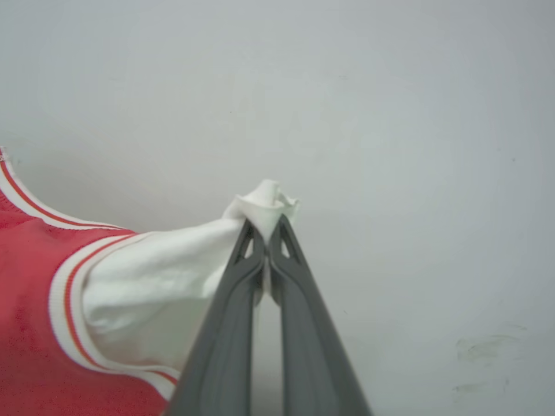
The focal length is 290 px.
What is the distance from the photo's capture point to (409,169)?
0.342 meters

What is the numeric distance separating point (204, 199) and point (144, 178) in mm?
83

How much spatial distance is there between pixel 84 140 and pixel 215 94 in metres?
0.184

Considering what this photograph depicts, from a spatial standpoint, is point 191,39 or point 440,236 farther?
point 440,236

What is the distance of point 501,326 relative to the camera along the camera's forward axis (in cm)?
41.3

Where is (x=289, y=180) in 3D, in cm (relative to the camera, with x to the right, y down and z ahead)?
(1.5, -3.5, 35.3)

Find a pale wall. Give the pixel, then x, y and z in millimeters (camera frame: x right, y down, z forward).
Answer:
[444,144], at (193, -74, 333)

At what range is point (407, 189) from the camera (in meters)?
0.349

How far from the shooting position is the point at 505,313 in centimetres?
40.5

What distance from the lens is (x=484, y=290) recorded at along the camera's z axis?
393 millimetres

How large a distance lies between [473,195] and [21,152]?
59.1cm

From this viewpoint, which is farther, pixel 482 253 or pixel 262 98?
pixel 482 253

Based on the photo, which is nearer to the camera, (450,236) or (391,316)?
(450,236)

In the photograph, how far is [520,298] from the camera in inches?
15.53

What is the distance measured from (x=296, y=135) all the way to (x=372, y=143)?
89 mm

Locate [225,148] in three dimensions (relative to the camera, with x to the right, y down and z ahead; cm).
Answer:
(-6.4, -7.3, 34.4)

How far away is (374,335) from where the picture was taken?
434 mm

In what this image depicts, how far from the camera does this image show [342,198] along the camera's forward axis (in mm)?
357
